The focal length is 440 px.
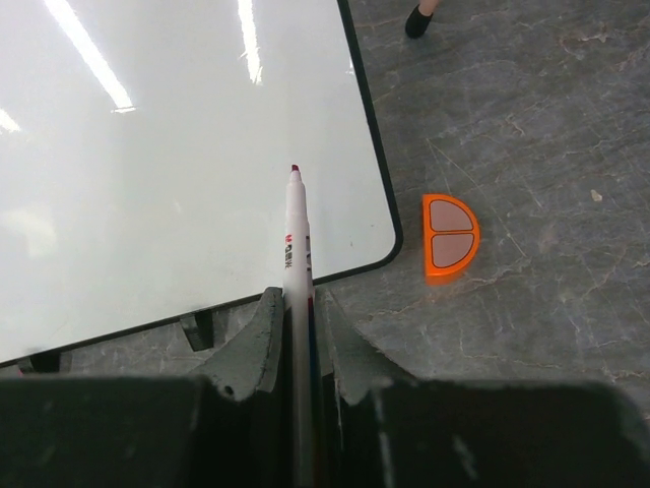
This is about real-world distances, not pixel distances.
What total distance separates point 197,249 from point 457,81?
0.887 ft

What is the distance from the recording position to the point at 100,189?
292mm

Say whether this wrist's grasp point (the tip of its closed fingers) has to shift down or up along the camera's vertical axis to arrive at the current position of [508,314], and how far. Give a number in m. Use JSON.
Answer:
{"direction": "down", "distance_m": 0.034}

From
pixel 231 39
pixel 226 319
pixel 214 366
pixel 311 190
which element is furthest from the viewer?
pixel 226 319

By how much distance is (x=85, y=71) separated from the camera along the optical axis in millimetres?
258

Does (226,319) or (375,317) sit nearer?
(375,317)

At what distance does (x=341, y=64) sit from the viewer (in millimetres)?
251

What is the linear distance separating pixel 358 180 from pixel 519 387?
0.253 metres

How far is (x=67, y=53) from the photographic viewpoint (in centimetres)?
25.4

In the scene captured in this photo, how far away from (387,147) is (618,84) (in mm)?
191

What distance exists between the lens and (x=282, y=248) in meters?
0.306

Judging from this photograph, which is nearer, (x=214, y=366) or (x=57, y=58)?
(x=214, y=366)

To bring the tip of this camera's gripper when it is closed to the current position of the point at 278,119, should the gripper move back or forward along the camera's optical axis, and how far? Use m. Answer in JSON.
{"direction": "forward", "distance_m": 0.117}

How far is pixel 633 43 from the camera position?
375 millimetres

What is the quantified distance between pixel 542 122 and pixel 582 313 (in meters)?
0.158

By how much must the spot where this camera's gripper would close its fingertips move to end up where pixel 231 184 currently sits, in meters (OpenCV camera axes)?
(-0.054, -0.057, 0.137)

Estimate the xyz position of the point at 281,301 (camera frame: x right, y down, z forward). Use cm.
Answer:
(-1.3, 1.7, 12.8)

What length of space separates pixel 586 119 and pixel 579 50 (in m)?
0.069

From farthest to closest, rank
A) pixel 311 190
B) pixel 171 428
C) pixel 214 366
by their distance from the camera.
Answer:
pixel 311 190
pixel 214 366
pixel 171 428

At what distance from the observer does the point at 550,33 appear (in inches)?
15.48

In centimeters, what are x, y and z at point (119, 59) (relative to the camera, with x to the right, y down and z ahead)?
(-12.2, -10.9, 25.4)

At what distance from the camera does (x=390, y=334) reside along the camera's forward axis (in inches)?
13.24

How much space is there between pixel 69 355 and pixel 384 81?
15.00 inches

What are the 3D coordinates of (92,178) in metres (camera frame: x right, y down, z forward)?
(-0.157, -0.044, 0.289)

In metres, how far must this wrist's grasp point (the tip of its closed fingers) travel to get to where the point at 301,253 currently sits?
0.016

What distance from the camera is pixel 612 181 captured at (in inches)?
13.44
